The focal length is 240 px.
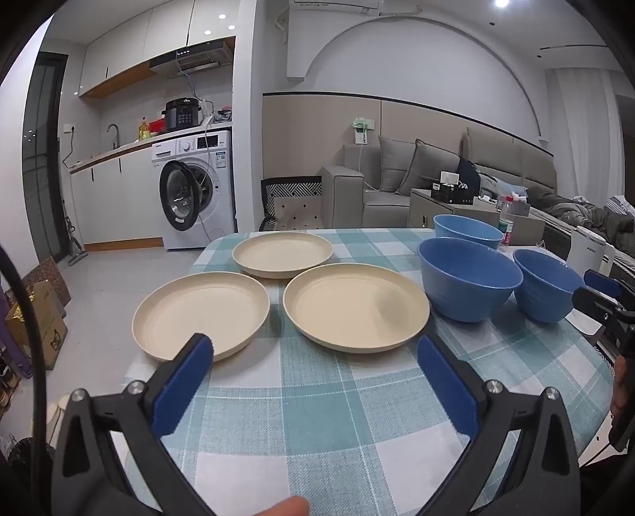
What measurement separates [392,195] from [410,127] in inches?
33.62

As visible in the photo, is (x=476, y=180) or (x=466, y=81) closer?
(x=476, y=180)

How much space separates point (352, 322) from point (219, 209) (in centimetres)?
152.9

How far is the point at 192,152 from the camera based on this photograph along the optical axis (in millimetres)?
1370

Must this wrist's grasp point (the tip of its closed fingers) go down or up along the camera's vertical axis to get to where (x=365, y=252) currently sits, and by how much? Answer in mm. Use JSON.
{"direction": "up", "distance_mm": 59}

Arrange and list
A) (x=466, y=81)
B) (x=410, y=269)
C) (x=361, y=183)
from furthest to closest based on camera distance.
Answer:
1. (x=466, y=81)
2. (x=361, y=183)
3. (x=410, y=269)

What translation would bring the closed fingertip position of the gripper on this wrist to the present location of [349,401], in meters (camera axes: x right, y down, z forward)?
(0.033, 0.097, 0.073)

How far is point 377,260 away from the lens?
489 mm

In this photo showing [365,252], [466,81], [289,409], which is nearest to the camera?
[289,409]

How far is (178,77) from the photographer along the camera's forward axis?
154.1 cm

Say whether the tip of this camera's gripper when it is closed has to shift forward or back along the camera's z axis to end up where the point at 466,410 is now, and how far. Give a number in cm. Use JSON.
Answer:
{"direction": "back", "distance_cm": 7.1}

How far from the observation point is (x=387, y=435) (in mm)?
166

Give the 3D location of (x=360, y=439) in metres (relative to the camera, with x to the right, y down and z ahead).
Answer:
(0.038, 0.150, 0.165)

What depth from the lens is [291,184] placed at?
2.08 meters

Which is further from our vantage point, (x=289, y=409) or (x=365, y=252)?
(x=365, y=252)

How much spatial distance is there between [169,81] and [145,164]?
1.01 m

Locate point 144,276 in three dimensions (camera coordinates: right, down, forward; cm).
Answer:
(-113.3, 8.3, 132.5)

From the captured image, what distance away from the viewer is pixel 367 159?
188.2 centimetres

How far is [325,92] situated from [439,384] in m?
2.27

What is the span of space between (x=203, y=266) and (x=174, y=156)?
1.38m

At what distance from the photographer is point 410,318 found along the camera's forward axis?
0.997 feet

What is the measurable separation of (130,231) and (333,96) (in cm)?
213.9

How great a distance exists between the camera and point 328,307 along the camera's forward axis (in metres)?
0.33

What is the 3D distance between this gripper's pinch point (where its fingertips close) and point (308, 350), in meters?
0.15

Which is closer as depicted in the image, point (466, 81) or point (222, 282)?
point (222, 282)

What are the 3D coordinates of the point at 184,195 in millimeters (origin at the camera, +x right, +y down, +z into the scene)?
(-888, -466, 1443)

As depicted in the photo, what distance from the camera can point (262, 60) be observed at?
4.723 feet
